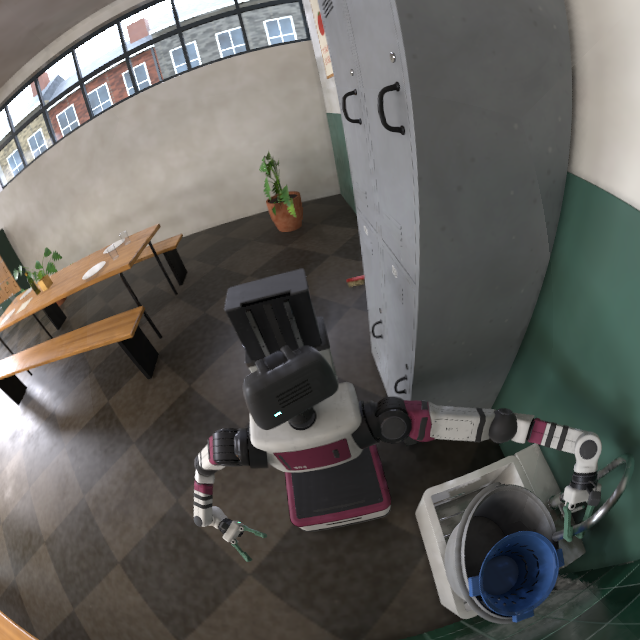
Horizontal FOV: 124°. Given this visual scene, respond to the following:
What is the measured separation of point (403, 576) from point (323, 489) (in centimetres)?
52.8

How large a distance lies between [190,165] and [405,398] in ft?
12.750

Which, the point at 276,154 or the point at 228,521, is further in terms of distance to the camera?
the point at 276,154

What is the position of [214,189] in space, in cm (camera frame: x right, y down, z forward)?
(-145.5, -179.9, 364.7)

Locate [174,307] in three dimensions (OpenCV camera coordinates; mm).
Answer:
(-1380, -119, 2584)

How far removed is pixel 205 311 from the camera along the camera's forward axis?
242.5 centimetres

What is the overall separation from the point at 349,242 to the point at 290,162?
1698mm

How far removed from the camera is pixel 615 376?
47.5 cm

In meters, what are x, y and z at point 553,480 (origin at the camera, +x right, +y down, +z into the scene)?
(0.840, 0.577, 0.722)

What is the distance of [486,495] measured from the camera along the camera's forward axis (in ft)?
1.906

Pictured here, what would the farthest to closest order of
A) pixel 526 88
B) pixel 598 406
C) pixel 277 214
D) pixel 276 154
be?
1. pixel 276 154
2. pixel 277 214
3. pixel 598 406
4. pixel 526 88

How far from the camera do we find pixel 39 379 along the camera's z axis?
7.221ft

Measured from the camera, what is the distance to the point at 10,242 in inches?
123.52

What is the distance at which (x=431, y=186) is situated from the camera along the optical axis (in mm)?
510

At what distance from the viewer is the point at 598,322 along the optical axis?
0.525 m

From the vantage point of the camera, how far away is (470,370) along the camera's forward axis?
0.949 m

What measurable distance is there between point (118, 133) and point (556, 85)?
451.0 centimetres

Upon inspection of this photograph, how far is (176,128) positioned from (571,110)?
408.6cm

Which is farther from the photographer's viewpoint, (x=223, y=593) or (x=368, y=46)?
(x=223, y=593)

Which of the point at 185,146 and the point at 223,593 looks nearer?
the point at 223,593

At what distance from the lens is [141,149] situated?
3.030 m

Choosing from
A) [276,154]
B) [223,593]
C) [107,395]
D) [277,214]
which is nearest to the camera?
[223,593]

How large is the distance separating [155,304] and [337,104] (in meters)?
2.821
